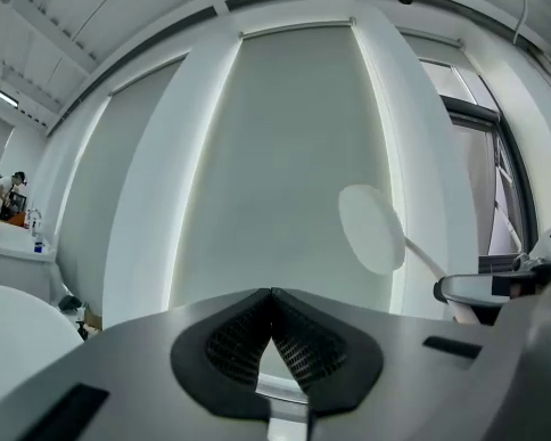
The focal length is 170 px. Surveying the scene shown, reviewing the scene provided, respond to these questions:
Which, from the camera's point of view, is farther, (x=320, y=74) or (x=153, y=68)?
(x=153, y=68)

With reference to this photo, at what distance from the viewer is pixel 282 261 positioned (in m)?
0.517

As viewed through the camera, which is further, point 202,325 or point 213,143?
point 213,143

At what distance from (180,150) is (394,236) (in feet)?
2.277

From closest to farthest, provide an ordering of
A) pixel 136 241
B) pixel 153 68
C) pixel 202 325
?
pixel 202 325, pixel 136 241, pixel 153 68

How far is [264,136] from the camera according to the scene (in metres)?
0.607

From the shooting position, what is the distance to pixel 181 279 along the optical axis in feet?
1.895

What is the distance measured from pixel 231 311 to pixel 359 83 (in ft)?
2.905

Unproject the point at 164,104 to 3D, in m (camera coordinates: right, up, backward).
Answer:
(-0.484, 0.498, -0.570)

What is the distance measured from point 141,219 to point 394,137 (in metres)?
0.915

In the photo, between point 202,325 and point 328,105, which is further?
point 328,105

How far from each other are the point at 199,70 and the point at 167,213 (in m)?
0.704

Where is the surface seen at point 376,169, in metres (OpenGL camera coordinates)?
(0.333, 0.164, -0.505)

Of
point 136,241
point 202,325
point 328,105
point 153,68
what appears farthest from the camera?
point 153,68

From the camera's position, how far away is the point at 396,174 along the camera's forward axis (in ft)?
1.601

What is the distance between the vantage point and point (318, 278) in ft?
1.599

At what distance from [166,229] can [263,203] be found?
1.127ft

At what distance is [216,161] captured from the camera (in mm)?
630

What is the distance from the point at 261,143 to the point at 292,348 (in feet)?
2.082

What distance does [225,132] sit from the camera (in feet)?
2.129

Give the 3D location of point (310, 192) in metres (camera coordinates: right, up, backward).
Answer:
(0.111, 0.090, -0.535)

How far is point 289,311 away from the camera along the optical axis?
89mm

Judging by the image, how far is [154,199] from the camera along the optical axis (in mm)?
499
